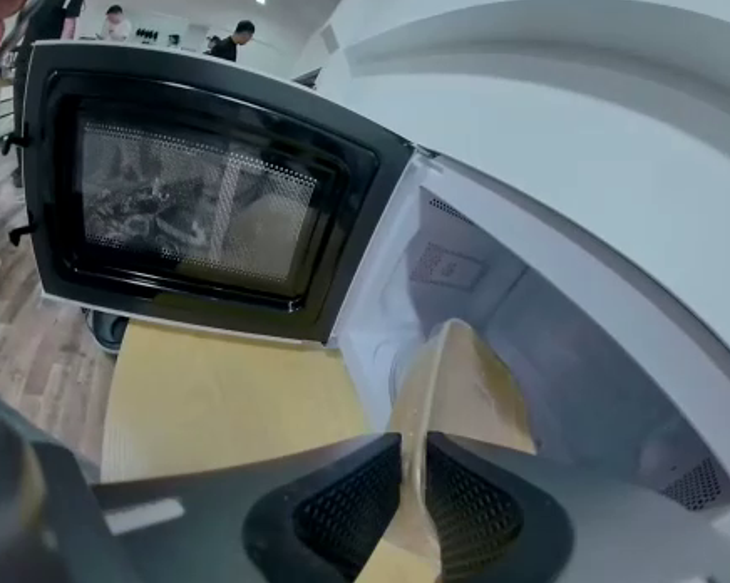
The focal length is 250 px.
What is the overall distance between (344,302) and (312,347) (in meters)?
0.078

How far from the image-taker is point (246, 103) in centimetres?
15.5

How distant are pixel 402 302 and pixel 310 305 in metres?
0.122

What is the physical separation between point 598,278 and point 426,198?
16.1 centimetres

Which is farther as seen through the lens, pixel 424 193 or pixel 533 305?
pixel 533 305

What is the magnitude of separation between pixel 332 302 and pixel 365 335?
57mm

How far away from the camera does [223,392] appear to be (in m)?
0.225

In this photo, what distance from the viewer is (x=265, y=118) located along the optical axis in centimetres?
16.5

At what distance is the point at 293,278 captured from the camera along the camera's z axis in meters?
0.267

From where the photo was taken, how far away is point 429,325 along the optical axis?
13.85 inches

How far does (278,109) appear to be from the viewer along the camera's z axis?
0.532 feet

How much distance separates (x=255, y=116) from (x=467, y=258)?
295 millimetres

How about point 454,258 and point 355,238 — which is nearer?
point 355,238

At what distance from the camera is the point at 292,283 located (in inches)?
10.63

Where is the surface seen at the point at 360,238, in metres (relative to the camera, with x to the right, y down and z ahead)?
(-0.004, -0.049, 0.238)

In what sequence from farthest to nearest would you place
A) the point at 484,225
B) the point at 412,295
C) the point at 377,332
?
1. the point at 412,295
2. the point at 377,332
3. the point at 484,225

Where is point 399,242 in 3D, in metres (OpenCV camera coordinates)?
(0.032, -0.048, 0.239)

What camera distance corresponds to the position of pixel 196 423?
19.1cm

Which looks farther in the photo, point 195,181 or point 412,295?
point 412,295

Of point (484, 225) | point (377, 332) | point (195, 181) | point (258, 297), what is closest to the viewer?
point (484, 225)

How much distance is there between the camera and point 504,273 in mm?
365

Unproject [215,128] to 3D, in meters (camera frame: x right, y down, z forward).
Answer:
(-0.115, -0.121, 0.166)

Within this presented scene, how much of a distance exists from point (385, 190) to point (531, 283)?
0.965ft
